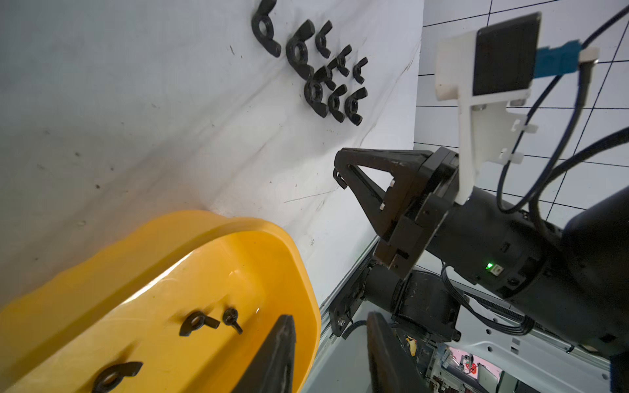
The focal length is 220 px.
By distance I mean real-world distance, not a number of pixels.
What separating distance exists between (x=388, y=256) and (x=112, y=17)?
192mm

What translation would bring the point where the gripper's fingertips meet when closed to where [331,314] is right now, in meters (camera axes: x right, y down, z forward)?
(0.015, 0.114, 0.232)

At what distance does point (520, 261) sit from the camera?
0.131m

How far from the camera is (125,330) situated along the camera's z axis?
0.399ft

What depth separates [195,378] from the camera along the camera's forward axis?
0.531ft

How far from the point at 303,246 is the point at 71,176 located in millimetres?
193

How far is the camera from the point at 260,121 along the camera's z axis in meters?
0.173

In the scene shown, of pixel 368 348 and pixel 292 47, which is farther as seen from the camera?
pixel 292 47

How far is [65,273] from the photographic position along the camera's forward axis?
3.82 inches

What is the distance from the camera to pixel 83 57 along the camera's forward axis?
0.096 m

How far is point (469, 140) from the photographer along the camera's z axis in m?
0.121

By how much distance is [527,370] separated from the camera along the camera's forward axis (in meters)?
0.271

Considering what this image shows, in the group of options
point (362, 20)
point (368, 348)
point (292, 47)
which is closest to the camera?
point (368, 348)

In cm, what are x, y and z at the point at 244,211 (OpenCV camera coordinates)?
(-6.3, 1.2, 18.0)

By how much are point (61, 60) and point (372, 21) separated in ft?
0.916

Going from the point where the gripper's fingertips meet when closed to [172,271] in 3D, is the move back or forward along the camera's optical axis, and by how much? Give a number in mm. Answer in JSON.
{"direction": "forward", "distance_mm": 36}

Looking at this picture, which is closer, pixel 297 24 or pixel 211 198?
pixel 211 198

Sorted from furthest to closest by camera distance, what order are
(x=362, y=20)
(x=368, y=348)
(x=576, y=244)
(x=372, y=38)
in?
(x=372, y=38), (x=362, y=20), (x=576, y=244), (x=368, y=348)

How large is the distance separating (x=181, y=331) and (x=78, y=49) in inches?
5.94

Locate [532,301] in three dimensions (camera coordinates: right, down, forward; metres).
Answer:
(0.123, 0.057, 0.128)

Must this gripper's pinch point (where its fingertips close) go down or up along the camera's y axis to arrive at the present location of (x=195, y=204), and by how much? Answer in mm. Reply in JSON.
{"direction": "up", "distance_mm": 45}

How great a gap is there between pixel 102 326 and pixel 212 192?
8.5 centimetres

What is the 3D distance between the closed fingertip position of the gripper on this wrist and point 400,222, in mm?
79

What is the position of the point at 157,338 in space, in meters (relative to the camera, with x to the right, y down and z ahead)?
(-0.101, 0.082, 0.135)

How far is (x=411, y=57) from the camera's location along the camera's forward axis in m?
0.370

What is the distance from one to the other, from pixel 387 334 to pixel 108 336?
14.4cm
